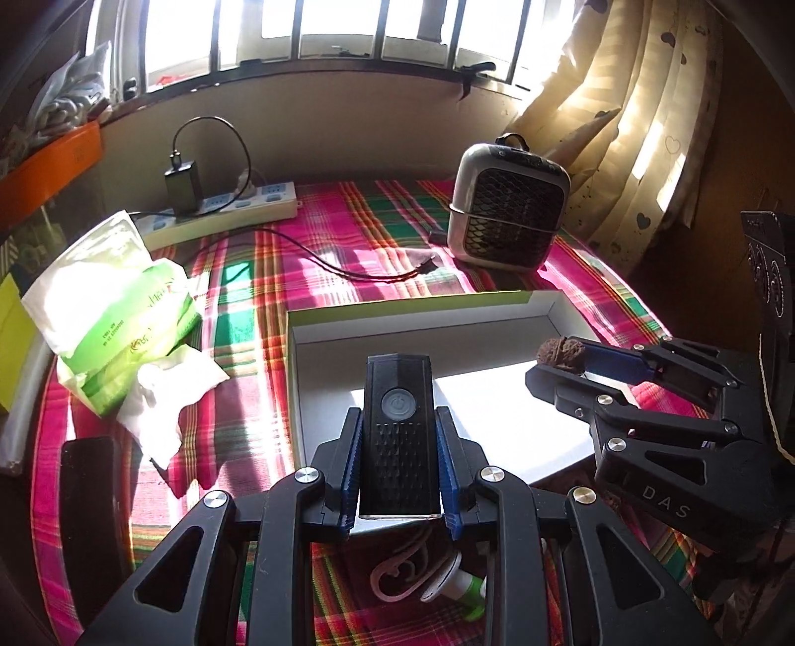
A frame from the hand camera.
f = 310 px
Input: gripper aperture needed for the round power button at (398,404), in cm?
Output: About 1.3 centimeters
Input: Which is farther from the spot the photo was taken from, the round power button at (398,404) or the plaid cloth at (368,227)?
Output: The plaid cloth
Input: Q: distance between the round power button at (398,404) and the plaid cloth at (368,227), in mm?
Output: About 292 millimeters
